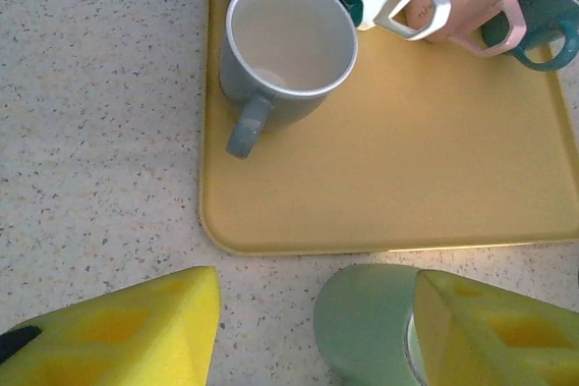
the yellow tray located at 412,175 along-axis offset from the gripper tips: 23cm
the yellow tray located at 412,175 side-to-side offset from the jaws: right 8cm
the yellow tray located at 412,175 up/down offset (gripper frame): down 11cm
